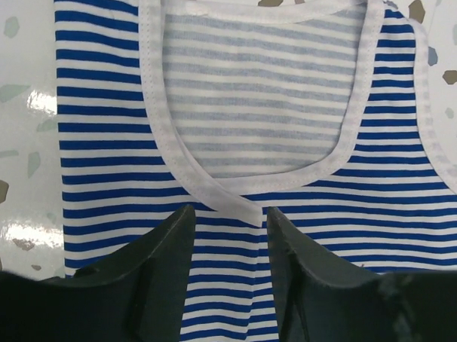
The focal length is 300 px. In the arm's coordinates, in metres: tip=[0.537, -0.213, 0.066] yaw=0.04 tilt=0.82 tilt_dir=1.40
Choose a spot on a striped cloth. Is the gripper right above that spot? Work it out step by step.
Striped cloth: at (389, 208)
Going straight down, the gripper lands at: (218, 198)
Error right in the picture ≈ 0.130 m
Error up in the picture ≈ -0.012 m
Picture right, in the arm's axes = (cos(yaw), sin(yaw)) = (cos(0.04), sin(0.04)) = (0.999, 0.040)
Picture up, in the arm's axes = (-sin(yaw), cos(yaw)) = (-0.040, 0.999)
Move = error right × picture right + error up × picture up = 0.130 × (0.999, 0.040) + (-0.012) × (-0.040, 0.999) = (0.130, -0.007) m
New position = tip + move = (0.537, -0.213) + (0.130, -0.007) = (0.667, -0.220) m
Distance to move = √(0.130² + (-0.007)²) = 0.130 m
Lined up (within 0.02 m)? 0.130 ≥ 0.02, so no
